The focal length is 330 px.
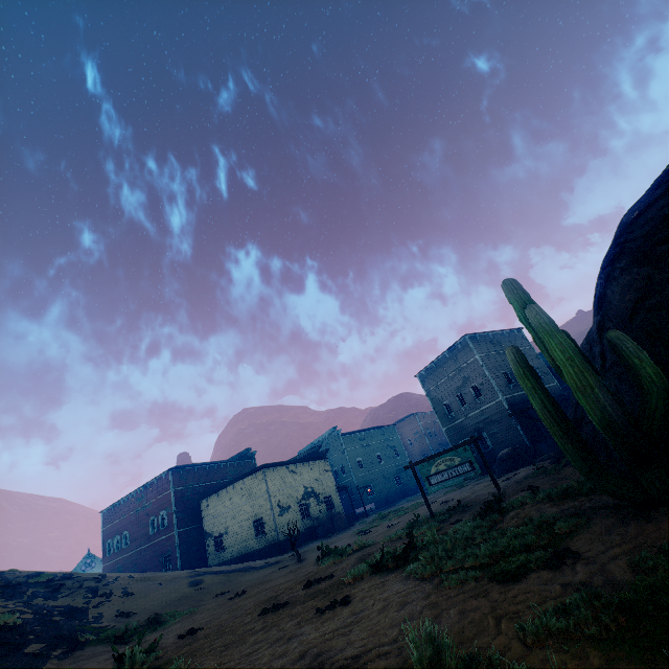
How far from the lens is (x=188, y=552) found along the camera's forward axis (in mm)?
33344

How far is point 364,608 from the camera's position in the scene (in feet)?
18.3

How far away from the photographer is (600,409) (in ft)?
15.5

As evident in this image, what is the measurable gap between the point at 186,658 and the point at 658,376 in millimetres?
9794

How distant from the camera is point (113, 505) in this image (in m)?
41.5

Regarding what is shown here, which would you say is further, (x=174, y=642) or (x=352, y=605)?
(x=174, y=642)

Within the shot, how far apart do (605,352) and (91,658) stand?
17.0 m

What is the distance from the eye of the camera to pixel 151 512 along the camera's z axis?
120 ft

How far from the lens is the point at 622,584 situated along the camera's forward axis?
3297 mm

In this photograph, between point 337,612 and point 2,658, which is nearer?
point 337,612

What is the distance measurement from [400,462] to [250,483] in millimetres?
30541

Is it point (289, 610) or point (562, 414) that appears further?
point (289, 610)

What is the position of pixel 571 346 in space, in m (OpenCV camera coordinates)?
(3.60, 0.18, 5.09)

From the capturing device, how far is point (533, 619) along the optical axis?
328 centimetres

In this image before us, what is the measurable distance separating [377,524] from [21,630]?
53.6ft

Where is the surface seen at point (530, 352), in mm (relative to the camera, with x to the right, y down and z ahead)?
(18915, 1765, 32281)

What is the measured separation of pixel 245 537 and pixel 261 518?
2633mm

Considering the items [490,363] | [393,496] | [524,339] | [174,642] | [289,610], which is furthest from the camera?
[393,496]

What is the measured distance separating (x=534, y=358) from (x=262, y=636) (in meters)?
33.2

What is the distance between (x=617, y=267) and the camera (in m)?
7.94

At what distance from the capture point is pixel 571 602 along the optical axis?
3.32m

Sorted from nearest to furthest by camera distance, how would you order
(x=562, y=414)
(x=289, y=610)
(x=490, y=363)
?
1. (x=562, y=414)
2. (x=289, y=610)
3. (x=490, y=363)

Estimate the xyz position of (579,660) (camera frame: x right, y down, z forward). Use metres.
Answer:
(1.81, 2.41, 2.47)
